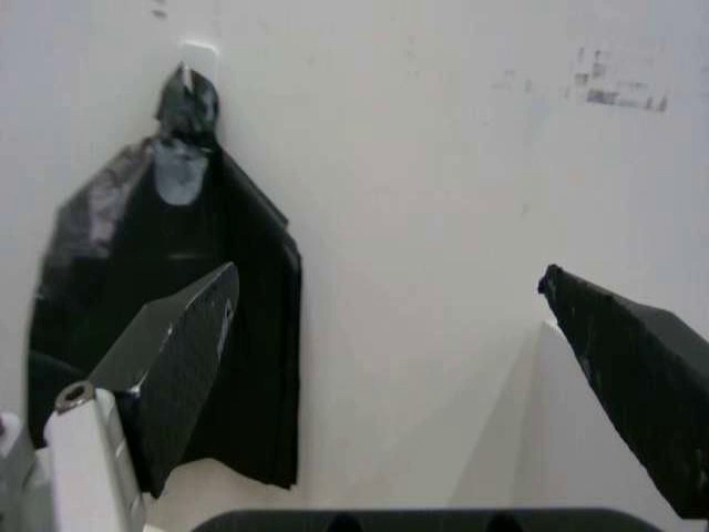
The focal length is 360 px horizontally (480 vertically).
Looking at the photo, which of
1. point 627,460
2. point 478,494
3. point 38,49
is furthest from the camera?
point 478,494

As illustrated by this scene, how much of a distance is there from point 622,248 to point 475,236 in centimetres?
21.7

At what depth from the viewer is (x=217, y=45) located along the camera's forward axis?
1.492 ft

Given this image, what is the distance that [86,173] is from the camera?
476 mm

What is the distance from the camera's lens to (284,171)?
0.483 metres

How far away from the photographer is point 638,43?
46.7 cm

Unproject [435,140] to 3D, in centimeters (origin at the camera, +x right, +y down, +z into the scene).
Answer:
(11.6, -13.1, 48.2)

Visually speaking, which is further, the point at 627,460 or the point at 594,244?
the point at 594,244

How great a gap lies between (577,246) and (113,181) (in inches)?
24.20

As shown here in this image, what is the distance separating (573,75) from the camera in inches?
18.58

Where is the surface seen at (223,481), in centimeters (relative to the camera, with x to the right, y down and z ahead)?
(-19.7, 24.8, 55.9)

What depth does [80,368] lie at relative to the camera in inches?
16.09

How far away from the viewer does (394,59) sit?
464mm

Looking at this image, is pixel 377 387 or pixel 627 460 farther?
pixel 377 387

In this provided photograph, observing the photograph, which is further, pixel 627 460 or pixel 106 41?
pixel 106 41

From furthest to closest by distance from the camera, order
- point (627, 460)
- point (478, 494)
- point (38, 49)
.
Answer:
point (478, 494), point (38, 49), point (627, 460)

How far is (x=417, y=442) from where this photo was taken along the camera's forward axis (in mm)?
555

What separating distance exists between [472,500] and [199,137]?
566 millimetres

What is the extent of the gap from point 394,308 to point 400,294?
18mm

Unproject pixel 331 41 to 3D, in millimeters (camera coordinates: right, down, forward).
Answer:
(-22, -219, 458)

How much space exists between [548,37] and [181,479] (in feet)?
2.325

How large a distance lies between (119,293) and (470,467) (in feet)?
1.729

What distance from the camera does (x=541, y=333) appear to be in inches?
20.62
